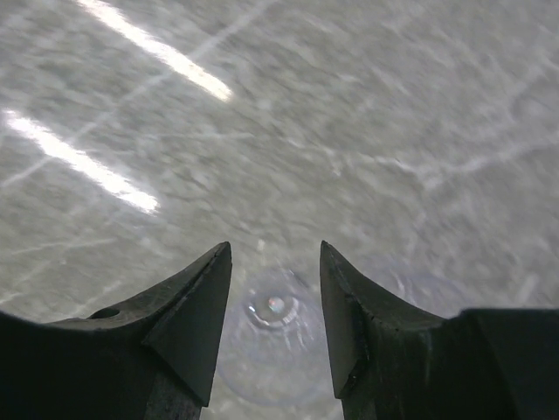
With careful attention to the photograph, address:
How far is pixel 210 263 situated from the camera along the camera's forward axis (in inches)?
4.48

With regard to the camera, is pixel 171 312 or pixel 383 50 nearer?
pixel 171 312

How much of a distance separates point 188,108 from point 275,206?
11.6 centimetres

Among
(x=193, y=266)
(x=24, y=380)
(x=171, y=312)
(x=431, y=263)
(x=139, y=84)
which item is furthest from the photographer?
(x=431, y=263)

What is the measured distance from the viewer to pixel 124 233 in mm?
310

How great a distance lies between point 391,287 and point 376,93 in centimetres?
18.0

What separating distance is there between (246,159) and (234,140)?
0.066 ft

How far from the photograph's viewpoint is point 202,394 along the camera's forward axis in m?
0.100

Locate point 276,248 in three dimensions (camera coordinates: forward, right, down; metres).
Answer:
(0.318, -0.009, 0.037)

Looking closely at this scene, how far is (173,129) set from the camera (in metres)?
0.302

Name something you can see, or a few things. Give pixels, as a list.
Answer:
- blurred glass [275, 308]

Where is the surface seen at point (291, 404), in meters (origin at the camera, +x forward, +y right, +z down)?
(0.337, 0.005, 0.193)

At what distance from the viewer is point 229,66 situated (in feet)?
0.977

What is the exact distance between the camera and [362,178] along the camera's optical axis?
31.4cm

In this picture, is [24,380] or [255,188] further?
[255,188]

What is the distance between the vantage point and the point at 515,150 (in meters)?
0.318

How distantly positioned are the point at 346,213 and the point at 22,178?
0.955 ft

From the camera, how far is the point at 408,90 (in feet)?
1.007
